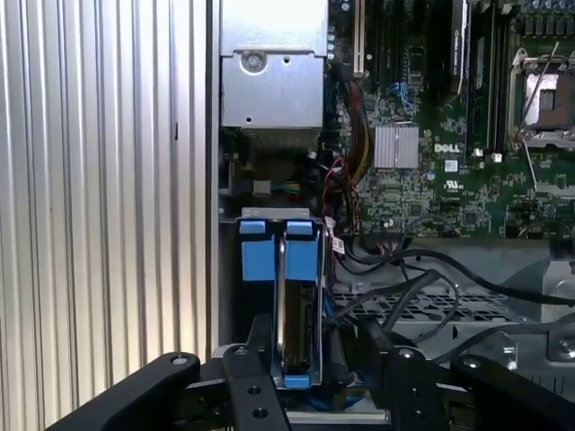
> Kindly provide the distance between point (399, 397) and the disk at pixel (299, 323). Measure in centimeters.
roughly 15.7cm
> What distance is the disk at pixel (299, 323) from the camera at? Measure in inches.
roughly 9.6in
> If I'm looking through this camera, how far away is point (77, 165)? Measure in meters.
roughly 0.385m
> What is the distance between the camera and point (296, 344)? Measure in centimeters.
roughly 24.5cm
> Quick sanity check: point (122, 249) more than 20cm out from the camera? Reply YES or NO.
YES
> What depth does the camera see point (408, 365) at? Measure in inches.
roughly 4.2in
